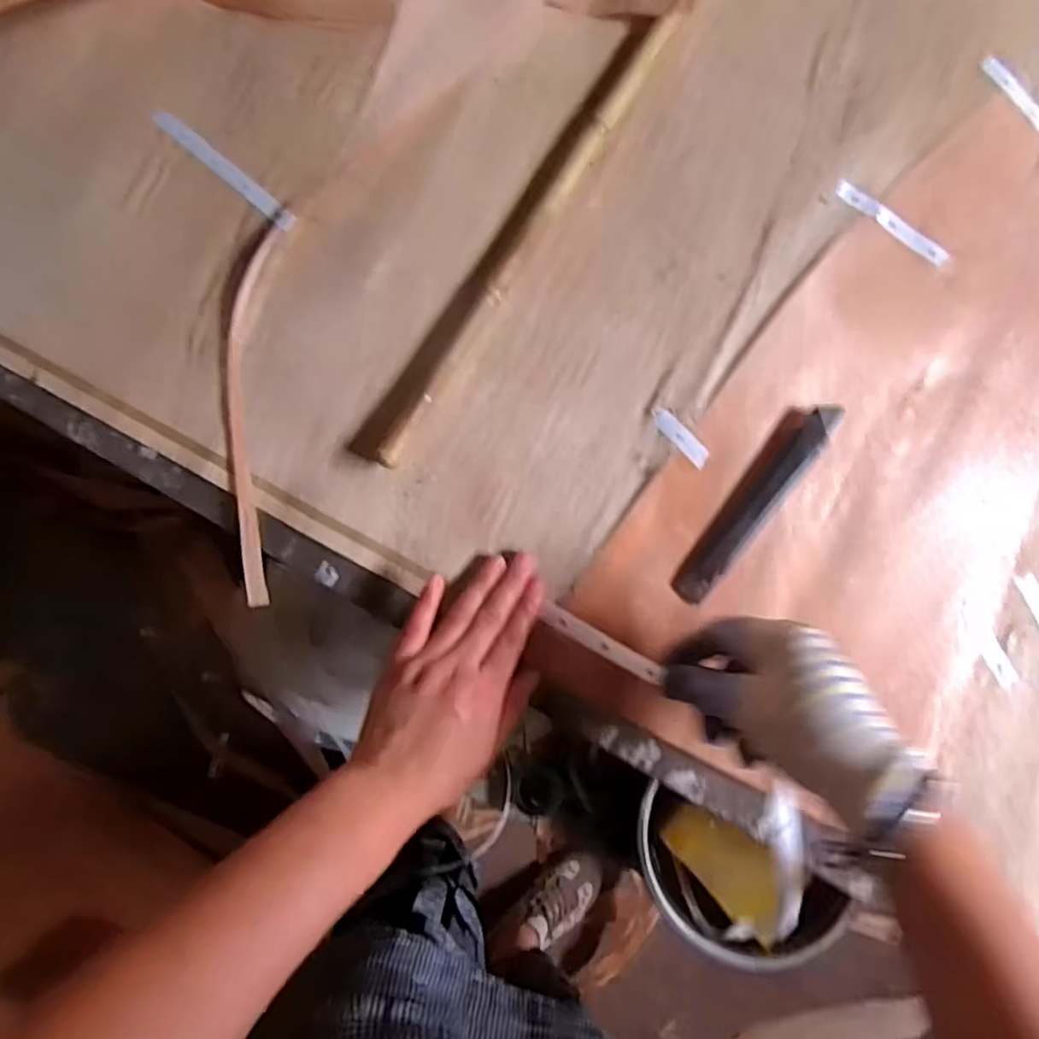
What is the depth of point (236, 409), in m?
0.46
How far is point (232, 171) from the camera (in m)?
0.49
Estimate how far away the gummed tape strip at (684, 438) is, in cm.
45.5
